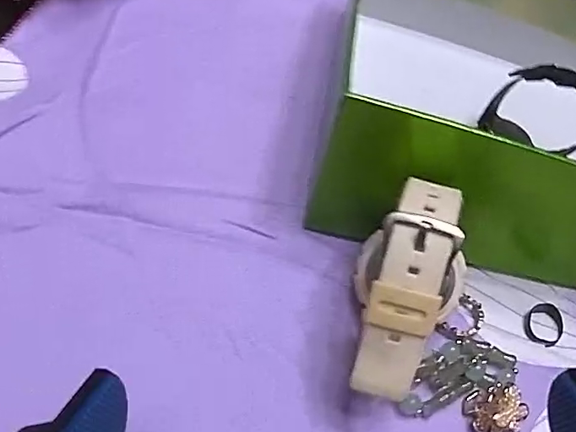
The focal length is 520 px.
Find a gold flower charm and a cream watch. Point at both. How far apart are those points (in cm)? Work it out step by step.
Gold flower charm: pixel (499, 412), depth ≈ 18.0 cm
Cream watch: pixel (408, 285), depth ≈ 15.5 cm
Difference across the image ≈ 6.6 cm
Depth difference = 18.0 − 15.5 = 2.5 cm
Straight-line distance = √(difference across the image² + depth difference²) = √(6.6² + 2.5²) = 7.1 cm
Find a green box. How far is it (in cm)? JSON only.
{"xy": [556, 213], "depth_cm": 20.1}
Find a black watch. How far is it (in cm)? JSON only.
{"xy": [543, 107], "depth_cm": 34.1}
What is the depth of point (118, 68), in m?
0.262
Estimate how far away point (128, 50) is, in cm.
27.3
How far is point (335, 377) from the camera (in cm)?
18.7
